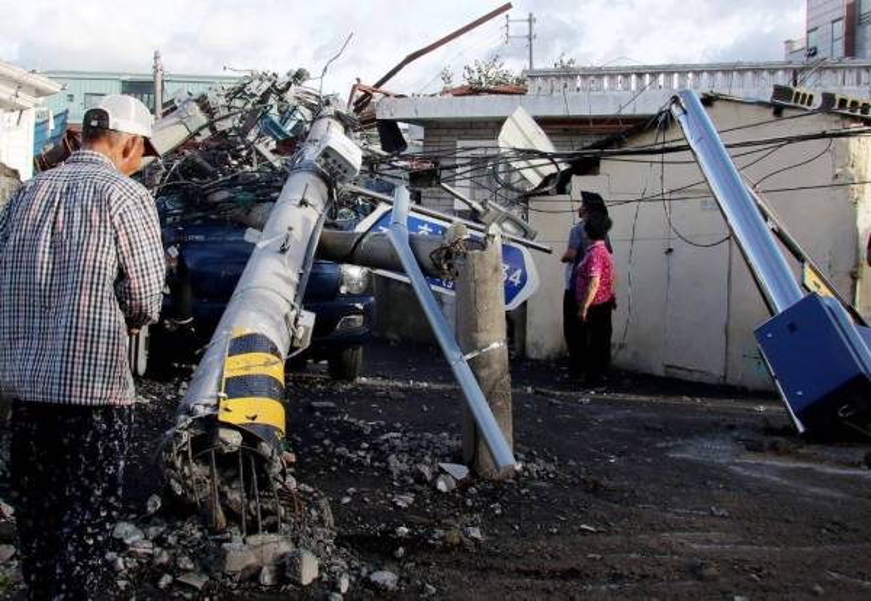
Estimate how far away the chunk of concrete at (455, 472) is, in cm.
561.3
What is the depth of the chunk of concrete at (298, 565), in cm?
411.3
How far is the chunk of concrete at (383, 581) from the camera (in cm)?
417.6
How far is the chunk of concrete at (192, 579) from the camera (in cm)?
407.4
